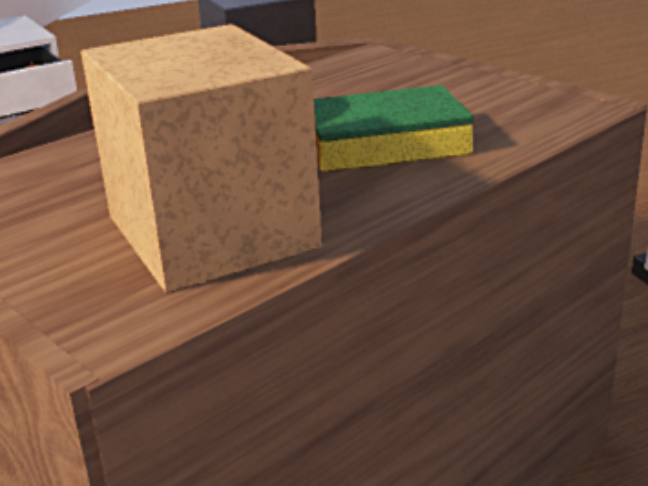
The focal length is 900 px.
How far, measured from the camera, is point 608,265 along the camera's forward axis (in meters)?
0.65

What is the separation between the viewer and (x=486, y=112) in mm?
615

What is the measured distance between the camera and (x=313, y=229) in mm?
449

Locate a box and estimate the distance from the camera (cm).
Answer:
(207, 152), 40.4 cm

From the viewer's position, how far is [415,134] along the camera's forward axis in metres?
0.54

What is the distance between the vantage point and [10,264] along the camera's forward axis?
458mm

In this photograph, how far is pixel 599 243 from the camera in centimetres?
62.5

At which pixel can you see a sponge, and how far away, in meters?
[391, 128], 0.532 meters
